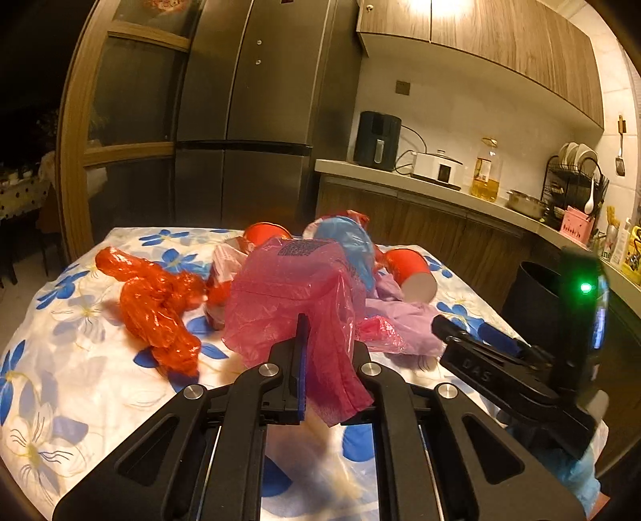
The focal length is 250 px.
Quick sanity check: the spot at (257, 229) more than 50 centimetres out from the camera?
no
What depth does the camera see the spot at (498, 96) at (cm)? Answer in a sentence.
The spot at (498, 96) lies at roughly 94.3 centimetres from the camera.
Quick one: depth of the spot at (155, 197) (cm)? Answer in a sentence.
The estimated depth of the spot at (155, 197) from the camera is 107.5 centimetres.
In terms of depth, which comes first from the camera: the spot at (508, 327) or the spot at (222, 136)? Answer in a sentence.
In the depth comparison of the spot at (508, 327) and the spot at (222, 136), the closer one is the spot at (508, 327).
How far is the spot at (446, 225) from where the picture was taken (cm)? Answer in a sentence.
The estimated depth of the spot at (446, 225) from the camera is 86.8 centimetres.
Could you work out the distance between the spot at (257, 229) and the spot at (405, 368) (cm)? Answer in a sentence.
The vector from the spot at (257, 229) to the spot at (405, 368) has a length of 26.0 centimetres.
